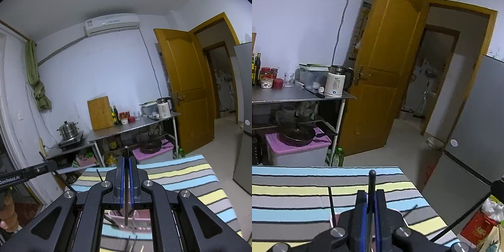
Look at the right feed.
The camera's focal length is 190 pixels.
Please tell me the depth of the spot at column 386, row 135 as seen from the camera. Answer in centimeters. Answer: 240.3
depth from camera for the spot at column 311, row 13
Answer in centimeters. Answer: 134.5
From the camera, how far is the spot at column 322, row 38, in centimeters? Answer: 154.5
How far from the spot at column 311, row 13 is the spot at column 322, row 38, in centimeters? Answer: 27.8
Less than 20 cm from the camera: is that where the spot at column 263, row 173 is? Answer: Nope.
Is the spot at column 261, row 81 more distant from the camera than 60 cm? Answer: Yep.
